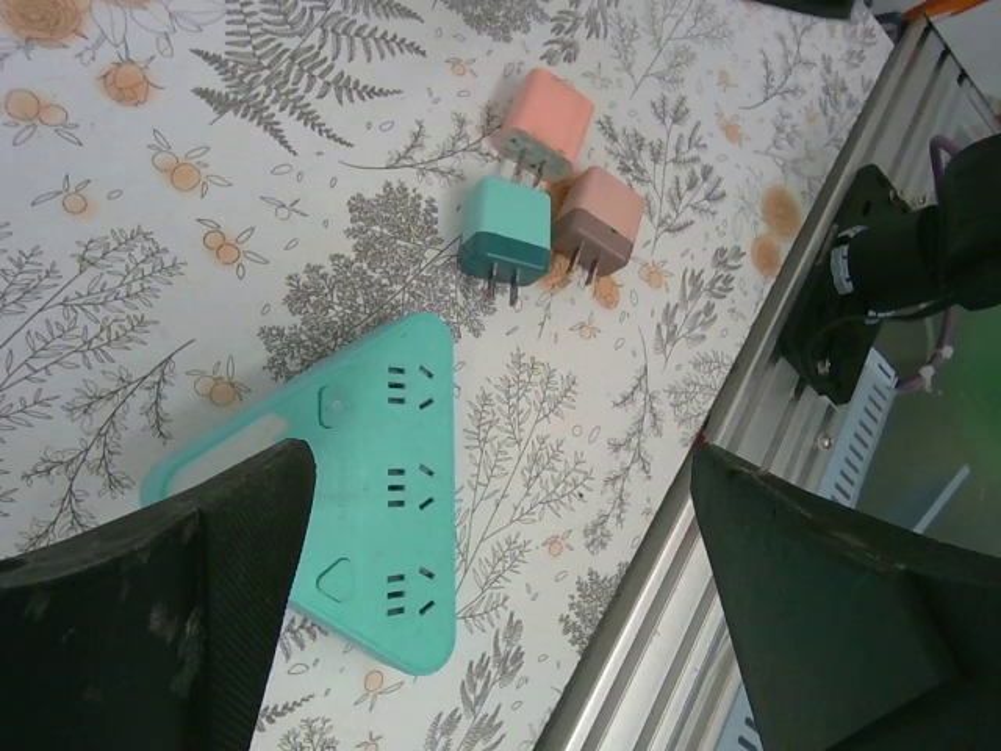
In top-left-origin pixel coordinates, is the y of the teal power strip minus the y of the teal plug negative or positive? Answer in JSON.
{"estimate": "positive"}
If you read the image row by row starting at the top edge, which of the teal plug or the teal power strip comes up first? Answer in JSON.
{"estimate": "the teal plug"}
